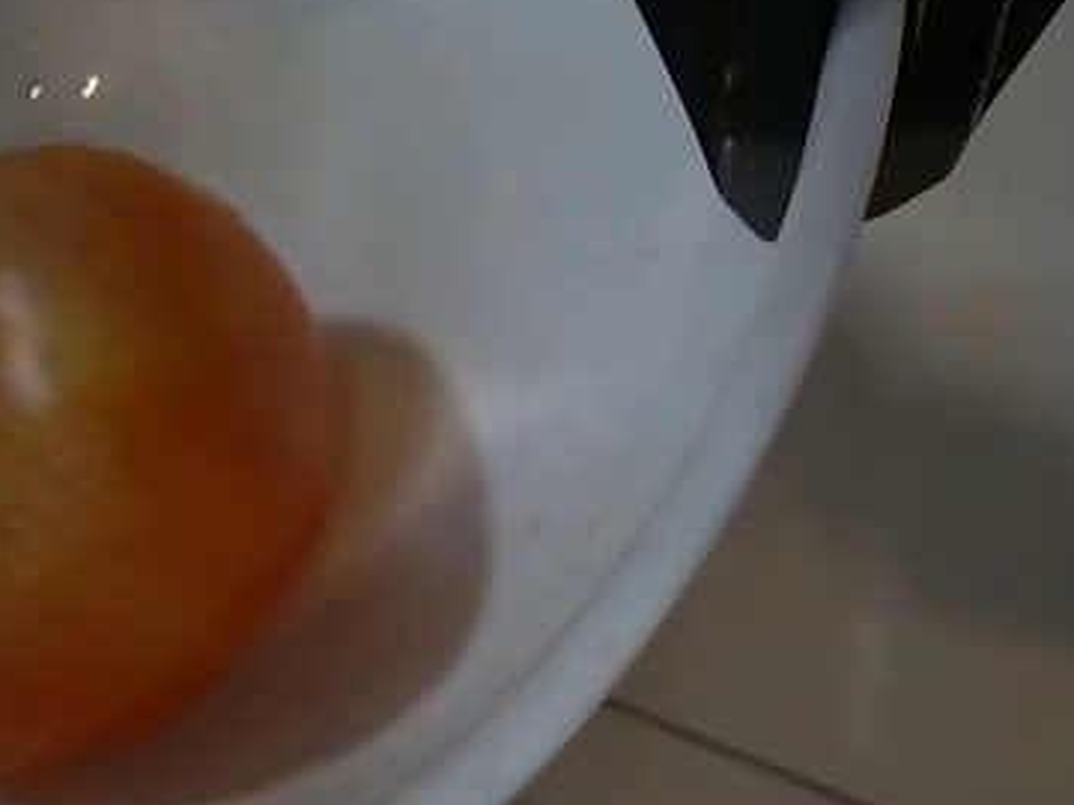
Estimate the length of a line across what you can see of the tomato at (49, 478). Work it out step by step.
Real size ≈ 6.4 cm
Edge pixels: (49, 147), (49, 773)
Apparent size = 773 - 147 = 626 px
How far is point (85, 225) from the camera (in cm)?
11.6
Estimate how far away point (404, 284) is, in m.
0.15
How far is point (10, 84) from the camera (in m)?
0.17
